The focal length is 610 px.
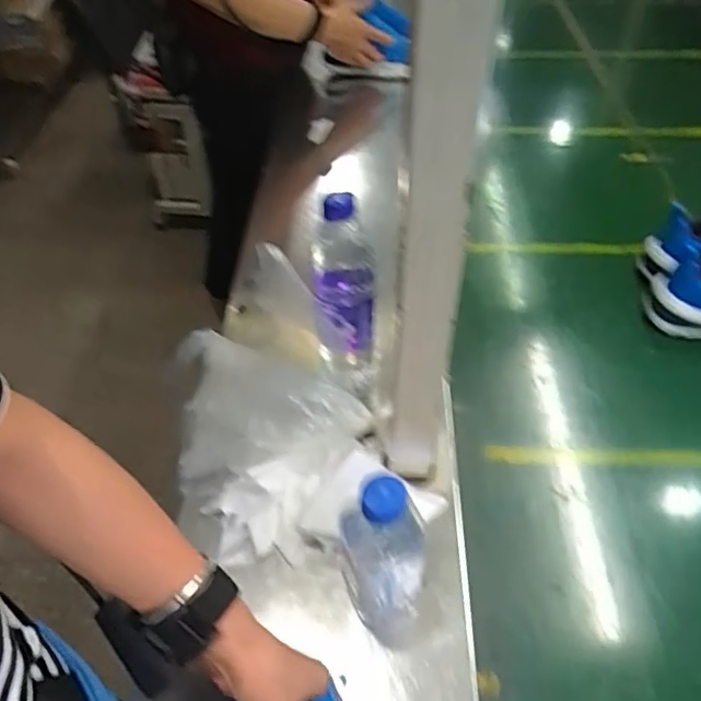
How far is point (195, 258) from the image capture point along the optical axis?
1.96 m

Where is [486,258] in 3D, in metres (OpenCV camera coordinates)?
(0.185, -0.125, 0.843)

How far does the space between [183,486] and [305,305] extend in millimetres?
219

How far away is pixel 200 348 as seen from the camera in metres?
0.74

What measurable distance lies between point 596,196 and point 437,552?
2.785ft

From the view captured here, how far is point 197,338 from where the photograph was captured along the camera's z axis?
736mm

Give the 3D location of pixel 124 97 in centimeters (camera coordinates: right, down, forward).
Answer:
(-63.4, -70.6, 172.0)

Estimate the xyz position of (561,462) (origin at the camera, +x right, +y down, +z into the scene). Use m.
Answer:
(0.217, 0.115, 0.629)

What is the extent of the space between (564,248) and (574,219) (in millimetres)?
395

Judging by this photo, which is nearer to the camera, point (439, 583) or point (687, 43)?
point (439, 583)

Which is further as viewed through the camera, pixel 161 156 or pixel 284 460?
pixel 161 156

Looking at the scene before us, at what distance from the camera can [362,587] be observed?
1.526 feet

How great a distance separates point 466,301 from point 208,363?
0.35 metres

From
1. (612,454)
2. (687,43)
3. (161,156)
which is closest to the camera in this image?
(612,454)

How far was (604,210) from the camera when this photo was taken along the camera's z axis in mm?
1169

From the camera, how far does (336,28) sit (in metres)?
1.06

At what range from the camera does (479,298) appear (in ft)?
2.71

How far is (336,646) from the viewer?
0.50 metres

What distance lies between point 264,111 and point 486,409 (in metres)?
0.72

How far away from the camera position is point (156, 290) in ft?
6.67

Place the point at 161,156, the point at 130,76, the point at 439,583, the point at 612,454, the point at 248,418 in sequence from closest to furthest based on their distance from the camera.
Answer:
1. the point at 439,583
2. the point at 248,418
3. the point at 612,454
4. the point at 130,76
5. the point at 161,156

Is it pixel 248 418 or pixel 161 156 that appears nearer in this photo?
pixel 248 418

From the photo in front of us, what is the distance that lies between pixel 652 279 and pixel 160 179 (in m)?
1.63
